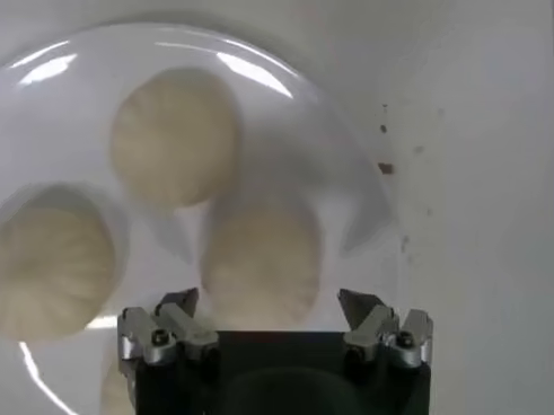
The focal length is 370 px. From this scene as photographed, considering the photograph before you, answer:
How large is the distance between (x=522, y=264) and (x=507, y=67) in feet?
0.505

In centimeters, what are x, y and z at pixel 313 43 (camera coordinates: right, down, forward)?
(2.6, -11.8, 26.9)

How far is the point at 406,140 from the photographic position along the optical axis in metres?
0.281

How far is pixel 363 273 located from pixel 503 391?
0.486 feet

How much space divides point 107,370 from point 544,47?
40.4cm

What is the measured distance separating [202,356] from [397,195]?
0.193m

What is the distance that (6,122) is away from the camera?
217 mm

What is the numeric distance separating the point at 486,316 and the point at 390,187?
125 mm

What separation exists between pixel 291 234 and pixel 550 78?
24.3cm

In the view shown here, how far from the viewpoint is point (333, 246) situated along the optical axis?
0.266m

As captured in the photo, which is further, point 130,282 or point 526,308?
point 526,308

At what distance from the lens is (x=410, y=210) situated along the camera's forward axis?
0.280 meters

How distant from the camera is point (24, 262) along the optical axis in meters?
0.214

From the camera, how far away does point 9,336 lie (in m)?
0.215

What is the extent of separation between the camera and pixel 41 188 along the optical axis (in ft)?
0.749

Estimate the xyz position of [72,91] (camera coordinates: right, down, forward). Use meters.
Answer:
(-0.130, -0.073, 0.225)

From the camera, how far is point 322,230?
26.3 centimetres

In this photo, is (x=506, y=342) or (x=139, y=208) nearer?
(x=139, y=208)

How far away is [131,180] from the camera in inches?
9.30

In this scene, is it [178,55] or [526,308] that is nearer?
[178,55]

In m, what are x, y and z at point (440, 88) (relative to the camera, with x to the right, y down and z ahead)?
(0.123, -0.090, 0.287)
